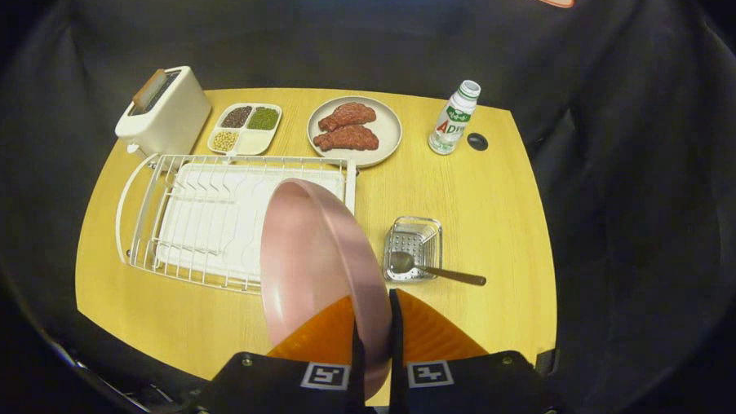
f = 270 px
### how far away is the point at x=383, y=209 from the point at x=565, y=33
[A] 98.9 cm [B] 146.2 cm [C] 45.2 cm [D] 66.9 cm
D

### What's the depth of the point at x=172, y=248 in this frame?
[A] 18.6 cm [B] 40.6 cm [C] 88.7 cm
B

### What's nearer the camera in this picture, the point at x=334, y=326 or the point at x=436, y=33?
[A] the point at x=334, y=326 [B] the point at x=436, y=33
A

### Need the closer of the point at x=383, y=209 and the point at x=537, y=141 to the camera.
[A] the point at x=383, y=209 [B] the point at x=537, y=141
A

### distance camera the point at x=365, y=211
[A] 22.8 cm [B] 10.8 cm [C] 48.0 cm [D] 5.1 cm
C

